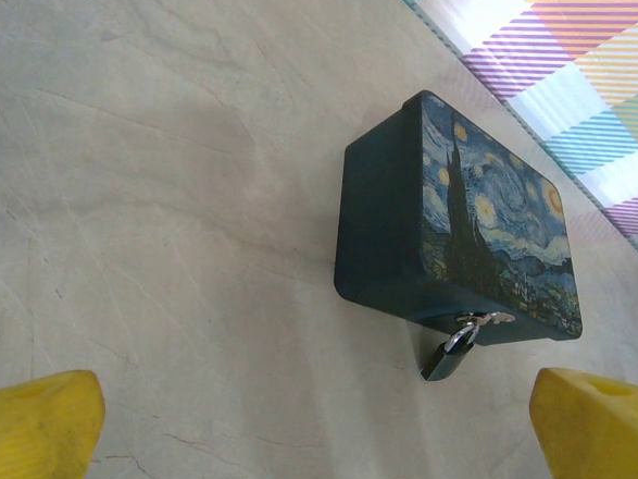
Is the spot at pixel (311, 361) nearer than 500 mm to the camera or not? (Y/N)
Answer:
Y
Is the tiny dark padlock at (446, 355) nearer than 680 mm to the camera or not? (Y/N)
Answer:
Y
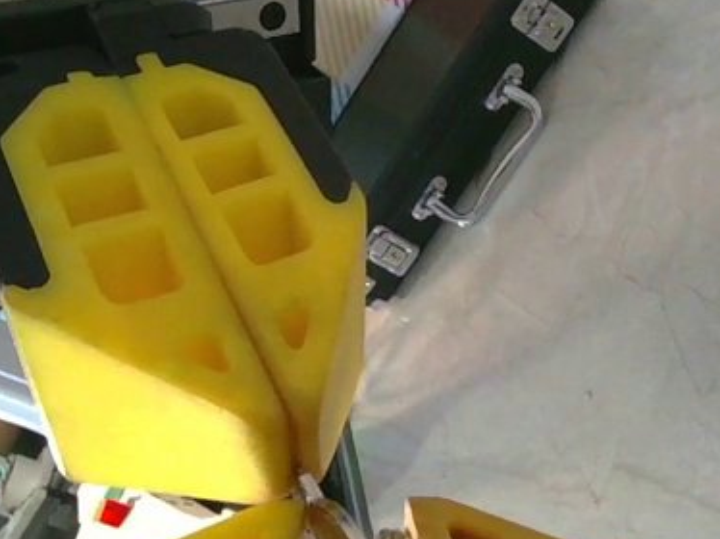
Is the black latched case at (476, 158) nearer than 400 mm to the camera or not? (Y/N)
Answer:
N
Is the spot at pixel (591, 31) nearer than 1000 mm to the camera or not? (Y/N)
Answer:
Y
